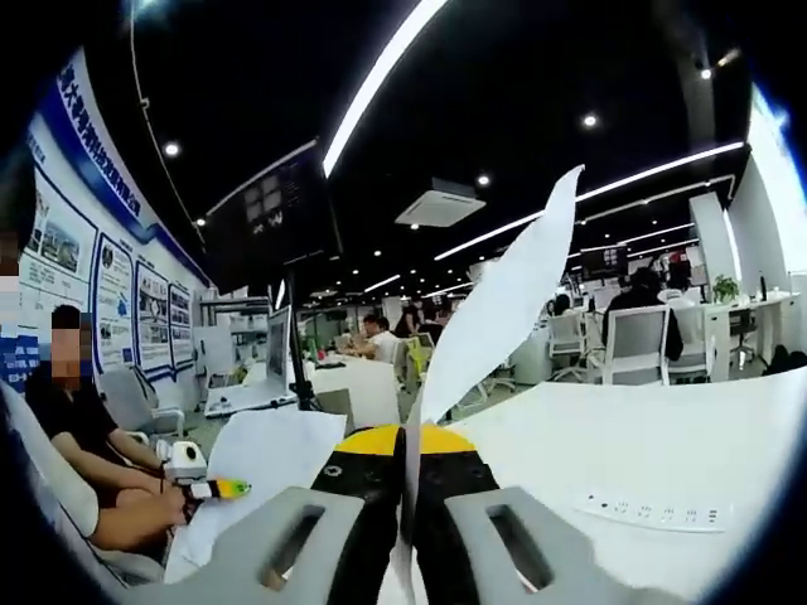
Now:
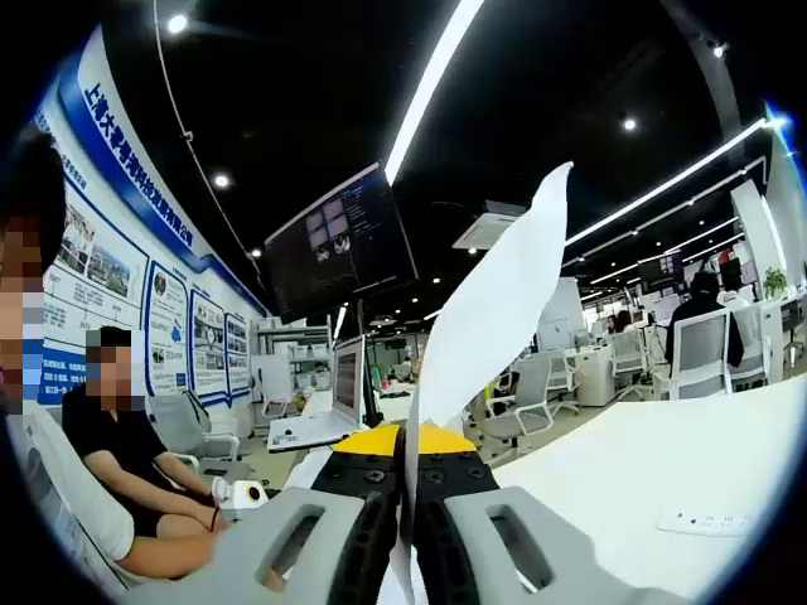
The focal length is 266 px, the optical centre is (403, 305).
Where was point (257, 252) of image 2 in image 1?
[202, 221]
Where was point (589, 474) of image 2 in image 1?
[503, 448]
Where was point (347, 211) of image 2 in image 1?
[282, 186]
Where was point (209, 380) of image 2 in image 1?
[154, 353]
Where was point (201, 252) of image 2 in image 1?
[147, 222]
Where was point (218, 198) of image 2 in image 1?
[167, 165]
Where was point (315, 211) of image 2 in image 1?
[253, 185]
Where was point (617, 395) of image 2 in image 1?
[553, 375]
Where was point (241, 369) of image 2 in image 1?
[184, 342]
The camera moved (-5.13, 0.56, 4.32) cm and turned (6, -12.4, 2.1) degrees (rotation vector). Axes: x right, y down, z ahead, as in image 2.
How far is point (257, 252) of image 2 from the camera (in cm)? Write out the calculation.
Match in image 1: (202, 221)
Lens distortion: too large to triangulate
Depth: about 317.4 cm
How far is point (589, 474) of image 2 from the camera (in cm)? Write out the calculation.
Match in image 1: (503, 448)
Lens distortion: too large to triangulate
Depth: about 36.3 cm
